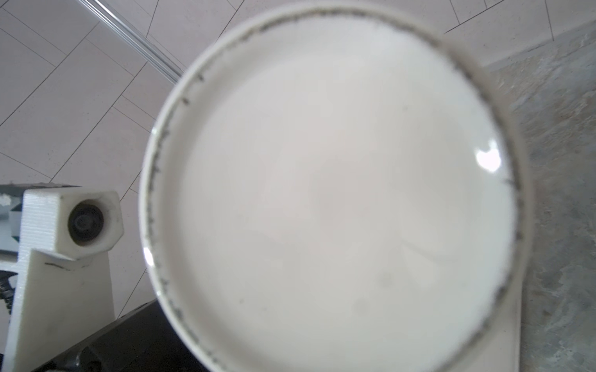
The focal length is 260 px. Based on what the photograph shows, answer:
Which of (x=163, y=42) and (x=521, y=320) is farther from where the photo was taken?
(x=163, y=42)

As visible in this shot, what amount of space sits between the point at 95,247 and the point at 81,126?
0.702 metres

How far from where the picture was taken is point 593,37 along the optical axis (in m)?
0.336

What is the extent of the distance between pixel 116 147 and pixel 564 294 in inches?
35.08

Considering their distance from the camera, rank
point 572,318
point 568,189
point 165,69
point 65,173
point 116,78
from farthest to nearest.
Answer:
point 165,69 → point 116,78 → point 65,173 → point 568,189 → point 572,318

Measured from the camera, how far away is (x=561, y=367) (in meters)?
0.201

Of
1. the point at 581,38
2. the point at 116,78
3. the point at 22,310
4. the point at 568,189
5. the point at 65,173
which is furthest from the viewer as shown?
the point at 116,78

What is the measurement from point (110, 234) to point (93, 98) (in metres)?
0.723

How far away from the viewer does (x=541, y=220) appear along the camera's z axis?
268 millimetres

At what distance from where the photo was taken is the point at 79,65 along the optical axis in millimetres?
701

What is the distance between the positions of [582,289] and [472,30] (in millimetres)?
367

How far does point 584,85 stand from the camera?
0.312 m

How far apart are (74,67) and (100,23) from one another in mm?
137

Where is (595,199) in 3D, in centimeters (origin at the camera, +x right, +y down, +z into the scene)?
(29.2, 1.2, 24.5)

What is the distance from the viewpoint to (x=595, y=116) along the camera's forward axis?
0.938 feet

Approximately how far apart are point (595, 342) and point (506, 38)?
0.395 meters

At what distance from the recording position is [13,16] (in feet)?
2.125

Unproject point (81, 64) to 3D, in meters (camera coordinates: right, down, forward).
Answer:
(-0.541, -0.281, 0.704)

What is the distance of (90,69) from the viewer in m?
0.713

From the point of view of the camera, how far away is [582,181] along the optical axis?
10.29 inches

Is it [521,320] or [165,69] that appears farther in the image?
[165,69]

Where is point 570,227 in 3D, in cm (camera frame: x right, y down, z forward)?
(27.0, 3.9, 24.7)

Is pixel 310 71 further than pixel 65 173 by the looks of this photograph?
No
